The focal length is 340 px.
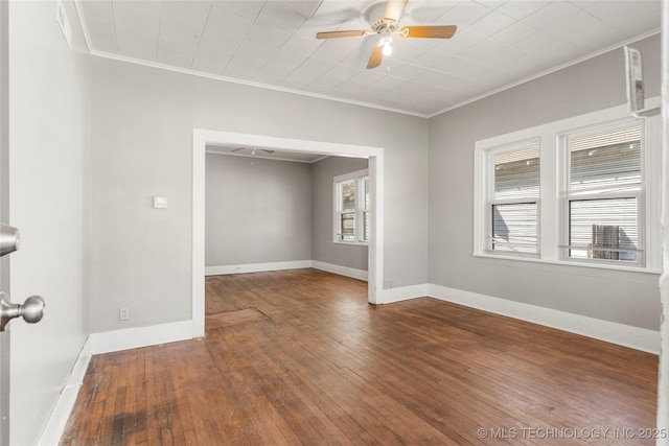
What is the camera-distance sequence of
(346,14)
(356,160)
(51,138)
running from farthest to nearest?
(356,160)
(346,14)
(51,138)

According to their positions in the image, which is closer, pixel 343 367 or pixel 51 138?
pixel 51 138

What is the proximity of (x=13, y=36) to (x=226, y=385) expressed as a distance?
92.0 inches

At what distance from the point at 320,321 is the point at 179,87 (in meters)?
3.07

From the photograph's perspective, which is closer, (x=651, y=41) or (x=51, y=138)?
(x=51, y=138)

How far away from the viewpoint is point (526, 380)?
2600mm

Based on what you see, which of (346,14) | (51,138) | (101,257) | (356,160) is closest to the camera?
(51,138)

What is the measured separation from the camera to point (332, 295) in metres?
5.56

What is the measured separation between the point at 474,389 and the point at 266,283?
4699 mm

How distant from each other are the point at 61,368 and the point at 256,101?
124 inches

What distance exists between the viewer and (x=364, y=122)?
4852mm

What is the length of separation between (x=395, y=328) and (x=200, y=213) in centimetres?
251

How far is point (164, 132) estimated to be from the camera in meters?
3.56

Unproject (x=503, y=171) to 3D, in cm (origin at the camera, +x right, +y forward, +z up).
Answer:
(223, 451, 68)

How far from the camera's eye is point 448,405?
227 centimetres

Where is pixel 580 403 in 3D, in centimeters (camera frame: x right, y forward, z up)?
(165, 229, -121)

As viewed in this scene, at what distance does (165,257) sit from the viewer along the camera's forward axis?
3.55m

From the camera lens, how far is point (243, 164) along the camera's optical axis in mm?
8016

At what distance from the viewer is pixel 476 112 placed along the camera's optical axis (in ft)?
15.4

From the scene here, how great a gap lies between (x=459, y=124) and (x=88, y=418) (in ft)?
16.7

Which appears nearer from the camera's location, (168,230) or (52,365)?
(52,365)

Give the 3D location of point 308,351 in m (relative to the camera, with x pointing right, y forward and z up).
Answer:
(-0.24, 3.21, -1.21)

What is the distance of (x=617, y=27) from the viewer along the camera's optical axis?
2969 millimetres
